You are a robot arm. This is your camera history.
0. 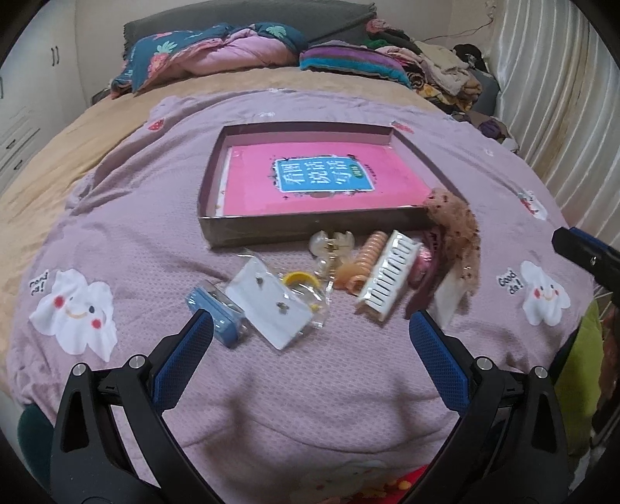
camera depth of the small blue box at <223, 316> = 15.5cm
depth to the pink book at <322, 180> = 29.7cm
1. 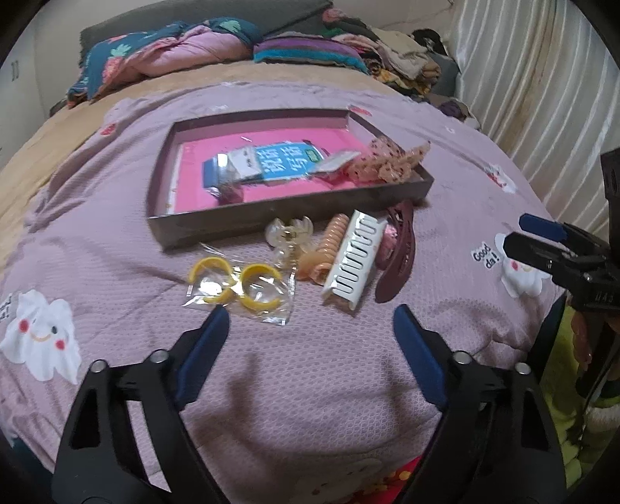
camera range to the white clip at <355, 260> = 17.1cm
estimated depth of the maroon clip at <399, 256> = 18.6cm
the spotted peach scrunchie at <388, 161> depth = 26.3cm
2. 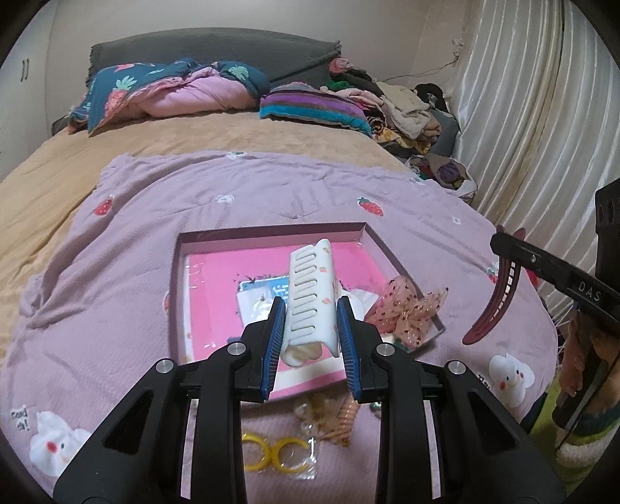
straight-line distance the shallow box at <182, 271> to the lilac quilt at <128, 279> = 8.0cm
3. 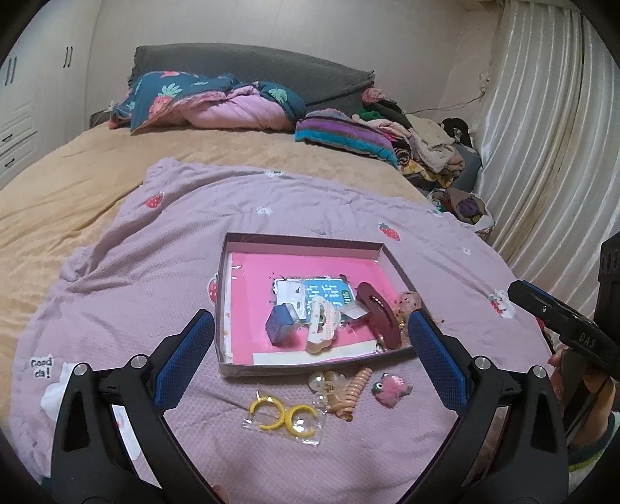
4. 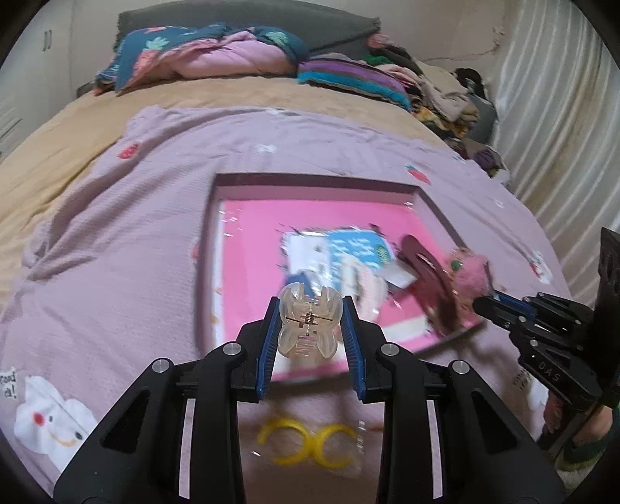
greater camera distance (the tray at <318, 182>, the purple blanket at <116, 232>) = the tray
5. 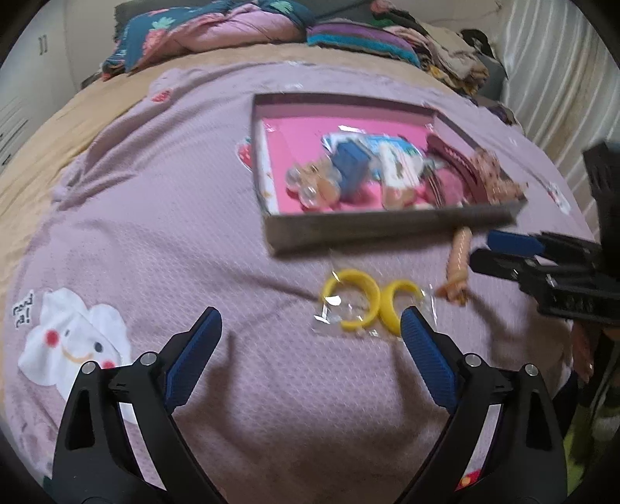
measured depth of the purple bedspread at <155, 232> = 15.5cm
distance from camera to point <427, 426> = 10.1cm
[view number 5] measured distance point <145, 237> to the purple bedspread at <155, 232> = 1.0cm
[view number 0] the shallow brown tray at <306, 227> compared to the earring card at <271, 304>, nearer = the earring card
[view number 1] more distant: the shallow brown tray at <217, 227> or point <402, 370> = the shallow brown tray at <217, 227>
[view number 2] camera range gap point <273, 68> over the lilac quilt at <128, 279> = 125.3cm
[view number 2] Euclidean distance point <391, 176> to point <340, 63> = 153.9cm
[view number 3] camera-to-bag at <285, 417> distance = 19.8cm
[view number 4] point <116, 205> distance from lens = 21.9cm
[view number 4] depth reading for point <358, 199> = 33.0cm
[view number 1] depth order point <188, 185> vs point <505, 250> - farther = point <188, 185>
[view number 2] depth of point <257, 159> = 57.7cm
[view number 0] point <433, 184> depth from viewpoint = 30.6cm
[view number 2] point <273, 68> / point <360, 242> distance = 182.1cm
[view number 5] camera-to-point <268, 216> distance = 13.5cm
